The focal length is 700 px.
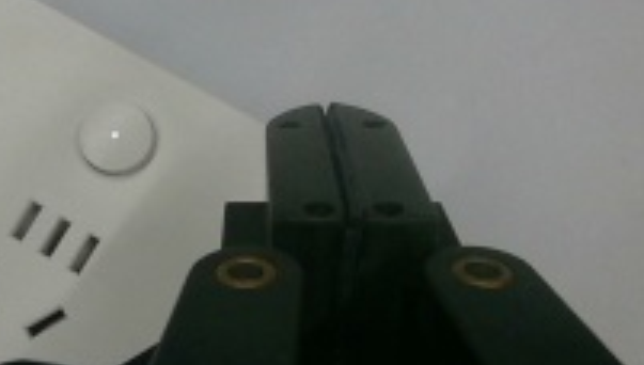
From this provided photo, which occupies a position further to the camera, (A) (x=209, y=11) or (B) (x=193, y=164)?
(A) (x=209, y=11)

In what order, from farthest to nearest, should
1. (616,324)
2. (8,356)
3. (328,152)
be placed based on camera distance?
(616,324)
(8,356)
(328,152)

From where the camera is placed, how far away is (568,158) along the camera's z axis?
175 mm

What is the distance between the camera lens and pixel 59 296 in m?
0.128

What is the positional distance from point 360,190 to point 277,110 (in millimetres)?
85

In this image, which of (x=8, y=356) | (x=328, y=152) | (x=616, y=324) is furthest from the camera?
(x=616, y=324)

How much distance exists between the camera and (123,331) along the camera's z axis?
0.128m

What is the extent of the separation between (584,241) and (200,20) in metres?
0.108

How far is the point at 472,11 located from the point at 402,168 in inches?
3.85

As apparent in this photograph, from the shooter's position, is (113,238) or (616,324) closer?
(113,238)

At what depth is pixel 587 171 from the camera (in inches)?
6.87

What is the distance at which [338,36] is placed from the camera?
175 millimetres

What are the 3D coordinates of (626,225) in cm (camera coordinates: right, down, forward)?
(7.3, 1.1, 17.3)

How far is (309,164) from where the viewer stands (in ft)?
0.306

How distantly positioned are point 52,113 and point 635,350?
14.1 cm

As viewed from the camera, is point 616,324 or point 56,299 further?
point 616,324

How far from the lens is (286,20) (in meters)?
0.174

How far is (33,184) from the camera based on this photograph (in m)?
0.131

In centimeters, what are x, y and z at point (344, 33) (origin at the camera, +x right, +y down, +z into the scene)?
(0.5, -3.7, 17.5)

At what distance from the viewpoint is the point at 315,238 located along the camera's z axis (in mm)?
82

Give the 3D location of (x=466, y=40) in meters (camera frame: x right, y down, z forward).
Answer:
(0.036, -0.036, 0.178)

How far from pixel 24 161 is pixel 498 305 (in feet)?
0.321
